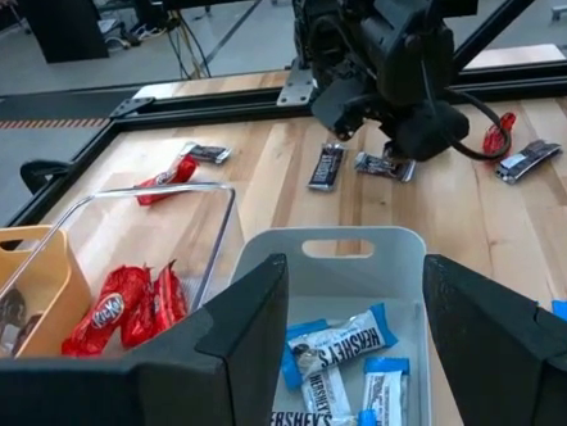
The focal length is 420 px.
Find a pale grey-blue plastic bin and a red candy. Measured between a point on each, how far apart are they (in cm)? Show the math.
Pale grey-blue plastic bin: pixel (343, 284), depth: about 35.4 cm
Red candy: pixel (126, 284), depth: about 36.7 cm
Gap across the image: about 19.1 cm
Depth gap = 36.7 - 35.4 = 1.3 cm
Distance = sqrt(gap across the image^2 + depth gap^2) = sqrt(19.1^2 + 1.3^2) = 19.1 cm
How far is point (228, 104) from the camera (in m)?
0.688
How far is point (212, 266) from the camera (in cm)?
28.2
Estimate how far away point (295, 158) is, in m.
0.550
